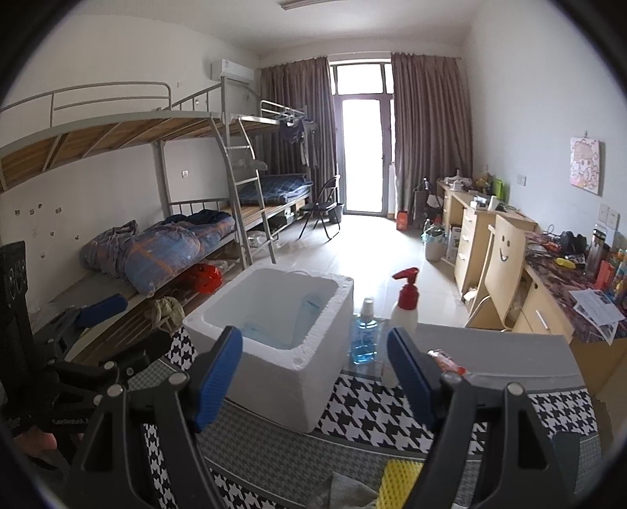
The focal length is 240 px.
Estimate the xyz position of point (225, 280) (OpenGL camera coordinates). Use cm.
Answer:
(-77.5, -11.8, -202.1)

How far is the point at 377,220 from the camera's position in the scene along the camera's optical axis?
133.36 inches

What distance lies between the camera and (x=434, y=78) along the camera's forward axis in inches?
86.55

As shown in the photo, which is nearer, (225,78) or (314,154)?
(225,78)

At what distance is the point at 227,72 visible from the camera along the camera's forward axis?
7.249 feet

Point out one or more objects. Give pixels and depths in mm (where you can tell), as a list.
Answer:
- red pump (409,295): 267 mm
- small red packet (446,361): 315 mm
- grey cloth (349,491)
- houndstooth tablecloth (376,408): 286 mm

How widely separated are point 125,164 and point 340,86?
9.968 ft

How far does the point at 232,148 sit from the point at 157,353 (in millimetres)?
1799

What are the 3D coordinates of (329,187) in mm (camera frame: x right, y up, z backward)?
(188, 919, -2673)

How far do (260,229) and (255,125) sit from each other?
1155mm

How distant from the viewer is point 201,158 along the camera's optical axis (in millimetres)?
2442

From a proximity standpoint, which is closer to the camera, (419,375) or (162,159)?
(419,375)

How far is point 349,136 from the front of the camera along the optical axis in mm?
3155

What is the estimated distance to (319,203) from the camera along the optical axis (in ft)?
9.738

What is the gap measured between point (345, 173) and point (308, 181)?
1.925 feet

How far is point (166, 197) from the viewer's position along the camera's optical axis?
2.057 meters

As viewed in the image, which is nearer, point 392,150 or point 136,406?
point 136,406

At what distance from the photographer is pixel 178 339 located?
423mm
